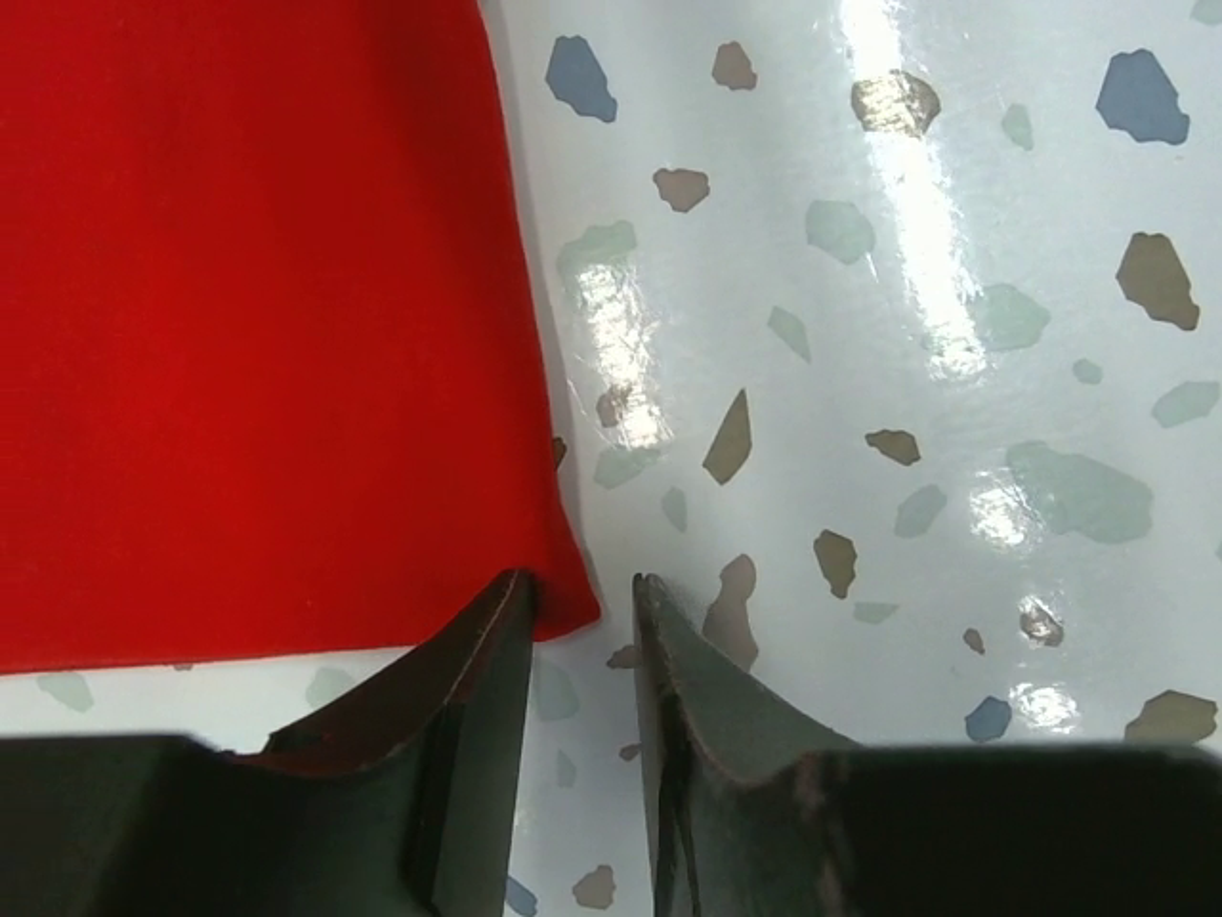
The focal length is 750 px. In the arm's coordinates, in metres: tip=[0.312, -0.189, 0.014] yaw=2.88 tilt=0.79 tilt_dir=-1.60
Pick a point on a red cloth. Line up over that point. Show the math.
Red cloth: pixel (277, 447)
Where the gripper would land: (588, 581)
Error right in the picture: about -0.065 m
Error up in the picture: about 0.027 m
Picture right, in the arm's axes = (cos(yaw), sin(yaw)) = (cos(2.88), sin(2.88)) = (-0.966, 0.259)
Picture up, in the arm's axes = (-sin(yaw), cos(yaw)) = (-0.259, -0.966)
Move = error right * picture right + error up * picture up = -0.065 * (-0.966, 0.259) + 0.027 * (-0.259, -0.966) = (0.056, -0.043) m
Goal = tip + move = (0.312, -0.189) + (0.056, -0.043) = (0.368, -0.232) m
Distance to move = sqrt(0.056^2 + (-0.043)^2) = 0.071 m
Lined up to begin with (within 0.02 m)? 0.071 >= 0.02, so no
